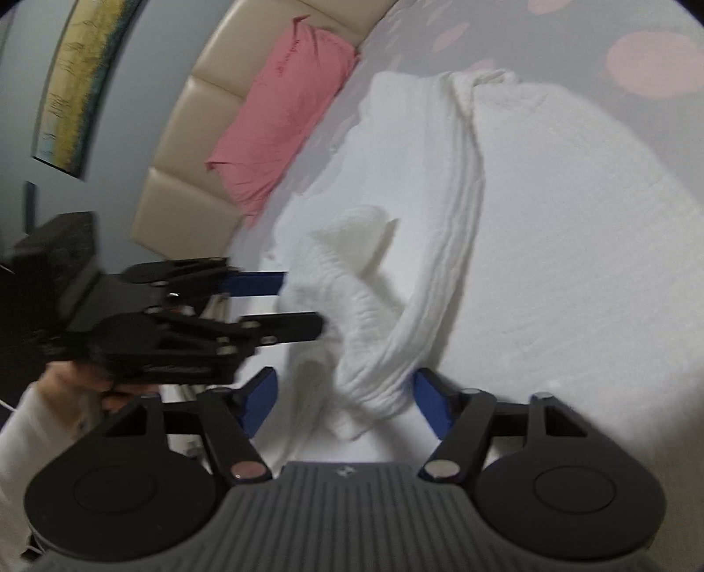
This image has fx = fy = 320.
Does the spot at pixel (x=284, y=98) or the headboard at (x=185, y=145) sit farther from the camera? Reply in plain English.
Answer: The more distant is the headboard at (x=185, y=145).
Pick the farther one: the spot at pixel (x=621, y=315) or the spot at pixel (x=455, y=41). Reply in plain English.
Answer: The spot at pixel (x=455, y=41) is the farther one.
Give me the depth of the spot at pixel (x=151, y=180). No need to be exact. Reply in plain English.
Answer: Roughly 1291 millimeters.
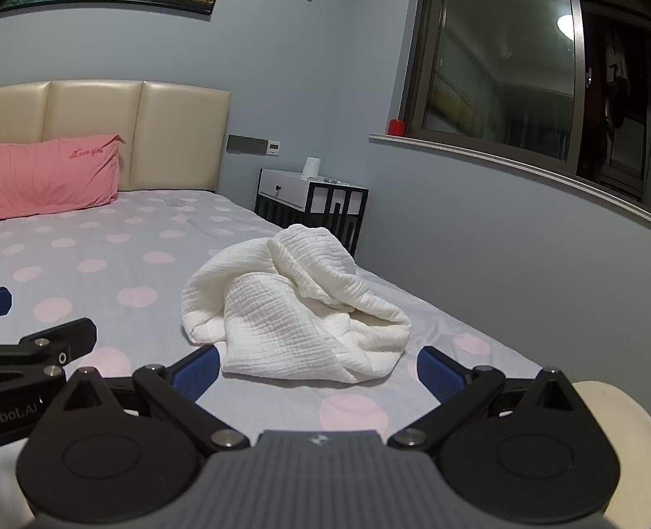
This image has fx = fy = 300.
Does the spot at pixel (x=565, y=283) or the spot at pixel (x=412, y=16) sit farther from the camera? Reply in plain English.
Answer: The more distant is the spot at pixel (x=412, y=16).
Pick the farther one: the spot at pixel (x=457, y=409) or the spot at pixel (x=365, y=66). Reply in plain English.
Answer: The spot at pixel (x=365, y=66) is the farther one.
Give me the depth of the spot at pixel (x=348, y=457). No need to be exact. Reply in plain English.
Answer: Roughly 50 millimeters.
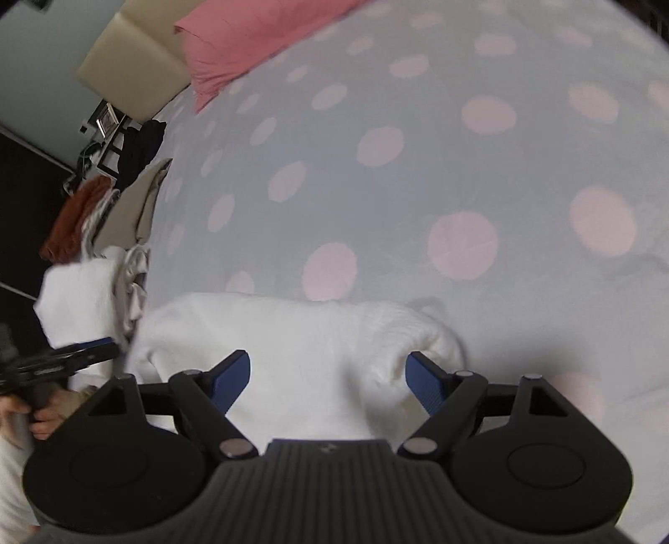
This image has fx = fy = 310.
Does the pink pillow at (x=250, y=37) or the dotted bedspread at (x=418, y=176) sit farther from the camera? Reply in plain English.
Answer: The more distant is the pink pillow.
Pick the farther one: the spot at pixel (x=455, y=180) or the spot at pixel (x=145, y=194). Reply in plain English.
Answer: The spot at pixel (x=145, y=194) is the farther one.
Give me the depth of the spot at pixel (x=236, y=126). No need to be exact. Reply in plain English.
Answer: Roughly 643 millimeters.
